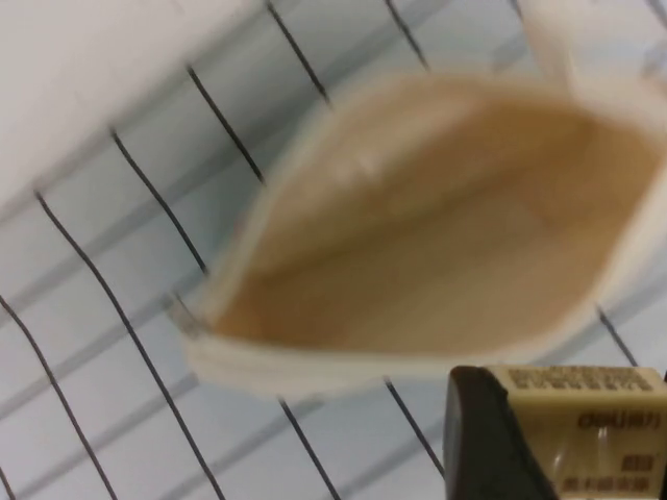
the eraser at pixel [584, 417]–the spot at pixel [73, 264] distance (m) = 0.29
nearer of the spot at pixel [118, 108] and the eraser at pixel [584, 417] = eraser at pixel [584, 417]
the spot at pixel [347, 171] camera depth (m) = 0.28
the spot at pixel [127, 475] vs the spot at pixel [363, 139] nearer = spot at pixel [363, 139]
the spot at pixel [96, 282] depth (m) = 0.33
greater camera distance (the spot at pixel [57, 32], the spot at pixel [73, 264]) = spot at pixel [73, 264]
